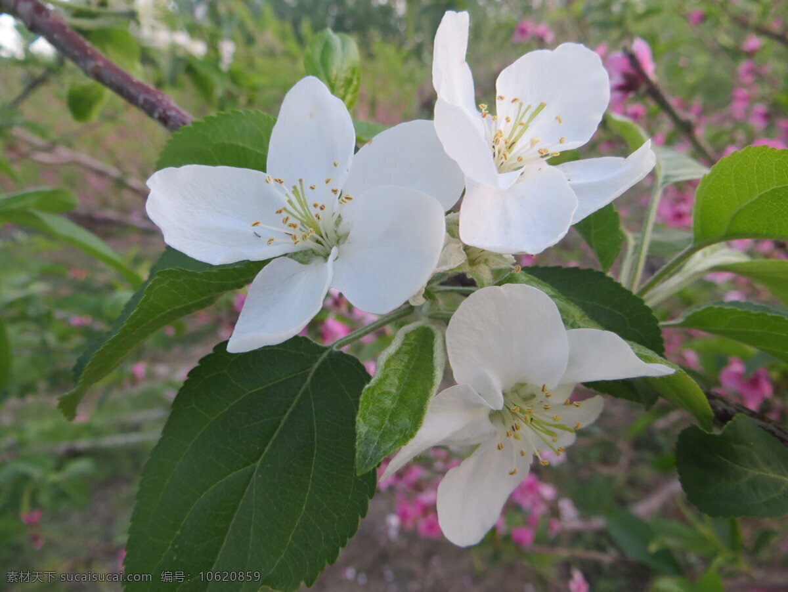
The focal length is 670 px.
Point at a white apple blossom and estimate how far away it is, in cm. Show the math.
Position in the image: (315, 214)
Opposite edges: (166, 243), (461, 188)
Size in the image = √((461 − 166)² + (243 − 188)²) = 300 px
Physical size ≈ 3.9 cm
Distance from the camera = focal length × physical size ÷ size in the image = 670 × 3.9 ÷ 300 = 8.7 cm
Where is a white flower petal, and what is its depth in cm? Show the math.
Position in the image: (217, 213)
Opposite edges: (150, 193), (292, 245)
Size in the image = √((292 − 150)² + (245 − 193)²) = 151 px
Physical size ≈ 2.0 cm
Distance from the camera = focal length × physical size ÷ size in the image = 670 × 2.0 ÷ 151 = 8.9 cm
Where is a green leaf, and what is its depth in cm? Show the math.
Position in the image: (622, 320)
Opposite edges: (531, 267), (710, 424)
Size in the image = √((710 − 531)² + (424 − 267)²) = 238 px
Physical size ≈ 3.3 cm
Distance from the camera = focal length × physical size ÷ size in the image = 670 × 3.3 ÷ 238 = 9.3 cm
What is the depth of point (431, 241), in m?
0.073
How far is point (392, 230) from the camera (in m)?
0.079
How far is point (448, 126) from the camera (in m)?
0.074
